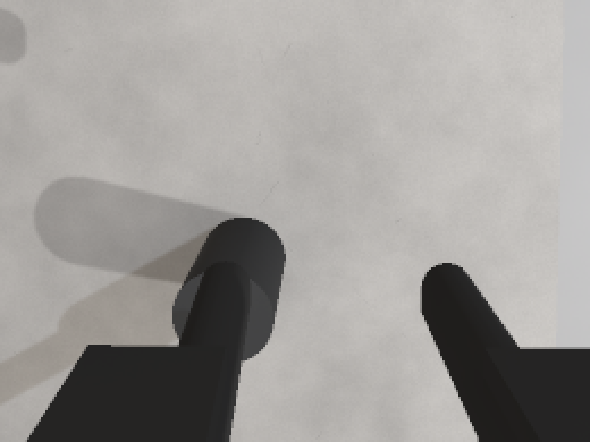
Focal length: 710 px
nearest fingertip candidate the spot at pixel column 557, row 230 vs the cylinder @ column 257, row 259 - The cylinder @ column 257, row 259.
lateral correction for the spot at pixel column 7, row 402 - Left.
Fingers up or down in cam image for the spot at pixel column 7, row 402 - Down.
